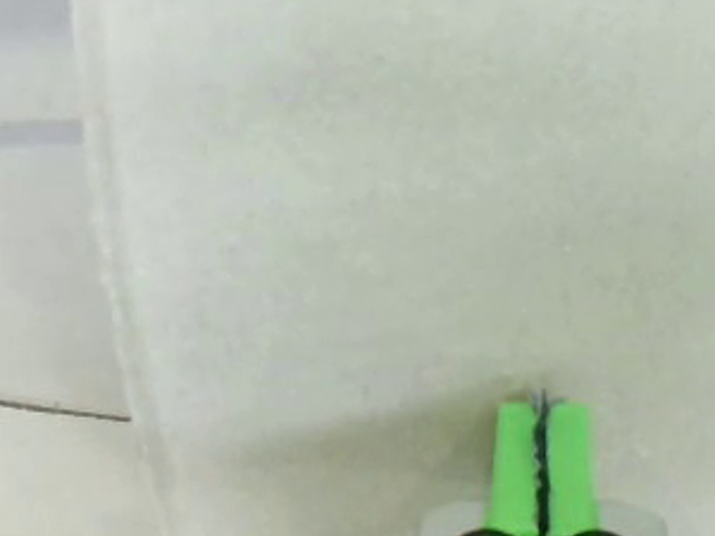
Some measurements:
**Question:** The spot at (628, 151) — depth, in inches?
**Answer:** ~4.6 in.

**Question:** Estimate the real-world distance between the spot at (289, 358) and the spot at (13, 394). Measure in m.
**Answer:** ~0.183 m.

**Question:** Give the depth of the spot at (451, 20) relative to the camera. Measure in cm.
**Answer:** ~11.3 cm.

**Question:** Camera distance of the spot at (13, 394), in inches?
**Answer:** ~10.9 in.

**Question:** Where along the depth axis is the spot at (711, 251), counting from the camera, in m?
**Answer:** ~0.120 m.

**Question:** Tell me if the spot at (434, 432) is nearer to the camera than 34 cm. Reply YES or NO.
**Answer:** YES.

